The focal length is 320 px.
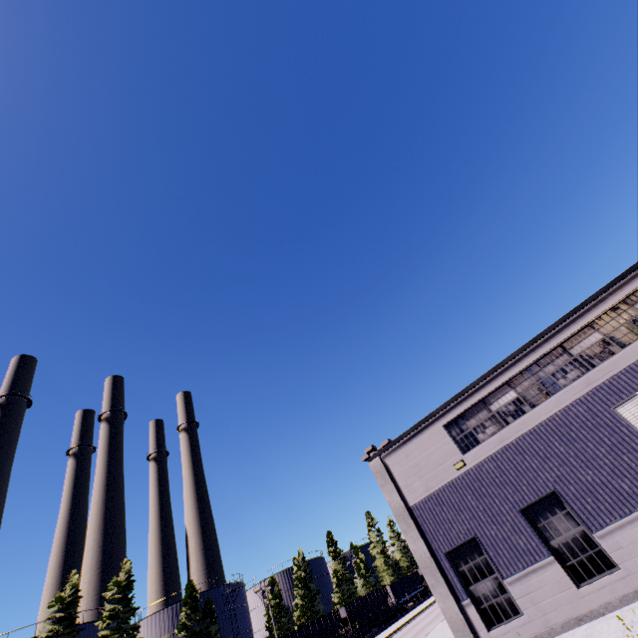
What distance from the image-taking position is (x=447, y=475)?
14000 mm

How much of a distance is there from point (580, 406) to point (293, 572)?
61.0 metres

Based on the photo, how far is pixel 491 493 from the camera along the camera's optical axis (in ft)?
42.0

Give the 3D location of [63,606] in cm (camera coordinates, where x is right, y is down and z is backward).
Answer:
(-2450, 2755, -3056)

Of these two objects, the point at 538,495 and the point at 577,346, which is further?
the point at 577,346

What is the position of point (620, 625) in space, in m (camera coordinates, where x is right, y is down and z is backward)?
(8.32, 8.46, -8.80)

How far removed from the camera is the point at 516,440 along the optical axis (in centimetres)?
1295

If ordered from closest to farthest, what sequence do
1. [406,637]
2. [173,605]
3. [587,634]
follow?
[587,634] → [406,637] → [173,605]

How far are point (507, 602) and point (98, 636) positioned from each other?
45.8m

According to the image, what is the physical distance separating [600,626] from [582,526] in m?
2.63

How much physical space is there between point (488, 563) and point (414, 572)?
202ft

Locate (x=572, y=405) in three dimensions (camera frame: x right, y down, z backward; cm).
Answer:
(977, 332, -1228)

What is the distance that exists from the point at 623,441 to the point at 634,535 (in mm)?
2874

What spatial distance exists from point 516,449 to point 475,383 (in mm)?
2989

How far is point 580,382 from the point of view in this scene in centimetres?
1239

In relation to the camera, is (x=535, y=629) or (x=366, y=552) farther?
(x=366, y=552)

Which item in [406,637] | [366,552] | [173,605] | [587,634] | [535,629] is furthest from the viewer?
[366,552]

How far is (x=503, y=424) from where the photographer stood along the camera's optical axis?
533 inches

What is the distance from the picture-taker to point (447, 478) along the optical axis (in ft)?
45.8

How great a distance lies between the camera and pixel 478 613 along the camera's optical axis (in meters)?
11.8

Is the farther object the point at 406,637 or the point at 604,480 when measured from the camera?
the point at 406,637

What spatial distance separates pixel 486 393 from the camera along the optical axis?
14219mm

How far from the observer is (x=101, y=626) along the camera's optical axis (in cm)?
3256
